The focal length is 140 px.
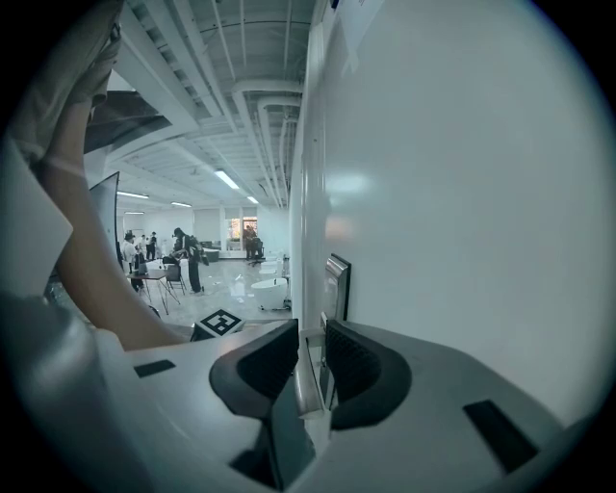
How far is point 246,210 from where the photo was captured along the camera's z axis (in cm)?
394.2

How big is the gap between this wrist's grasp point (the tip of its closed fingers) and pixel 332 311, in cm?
10.6

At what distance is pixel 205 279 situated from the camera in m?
3.53

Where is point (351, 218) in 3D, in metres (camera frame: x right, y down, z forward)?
(0.046, -0.036, 0.161)

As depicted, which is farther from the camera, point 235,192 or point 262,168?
point 235,192

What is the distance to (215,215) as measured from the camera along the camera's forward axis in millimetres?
3715

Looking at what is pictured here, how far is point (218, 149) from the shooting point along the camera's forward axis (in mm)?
1766

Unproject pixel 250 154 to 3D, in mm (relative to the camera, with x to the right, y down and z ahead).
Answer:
(-1049, -1645, 2138)

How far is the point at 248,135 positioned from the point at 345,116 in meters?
1.69

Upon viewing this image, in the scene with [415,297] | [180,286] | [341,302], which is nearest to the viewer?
[415,297]

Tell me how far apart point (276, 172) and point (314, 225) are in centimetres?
269.4

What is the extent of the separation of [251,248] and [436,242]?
15.042 feet

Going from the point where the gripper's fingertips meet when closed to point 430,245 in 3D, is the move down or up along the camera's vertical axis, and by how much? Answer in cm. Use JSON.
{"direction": "up", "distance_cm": 5.6}

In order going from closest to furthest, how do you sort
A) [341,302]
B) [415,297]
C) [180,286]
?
[415,297] → [341,302] → [180,286]

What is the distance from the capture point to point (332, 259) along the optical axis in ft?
0.71

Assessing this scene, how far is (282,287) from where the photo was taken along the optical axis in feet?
8.57

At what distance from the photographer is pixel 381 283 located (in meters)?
0.11

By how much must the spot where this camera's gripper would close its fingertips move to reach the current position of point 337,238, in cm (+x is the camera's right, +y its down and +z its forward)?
(4.4, -7.0, 10.2)

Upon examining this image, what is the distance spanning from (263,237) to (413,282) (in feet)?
14.70

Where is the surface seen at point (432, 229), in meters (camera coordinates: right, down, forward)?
(0.062, -0.010, 0.062)

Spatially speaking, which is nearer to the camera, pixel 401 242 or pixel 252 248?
pixel 401 242

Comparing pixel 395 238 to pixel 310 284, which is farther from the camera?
pixel 310 284

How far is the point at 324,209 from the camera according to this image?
273mm

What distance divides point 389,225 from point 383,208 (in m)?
0.02

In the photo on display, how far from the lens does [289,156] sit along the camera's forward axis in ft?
6.60

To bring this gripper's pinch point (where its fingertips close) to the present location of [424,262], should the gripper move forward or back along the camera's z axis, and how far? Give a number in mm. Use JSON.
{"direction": "back", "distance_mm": 39}

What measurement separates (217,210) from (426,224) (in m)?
4.73
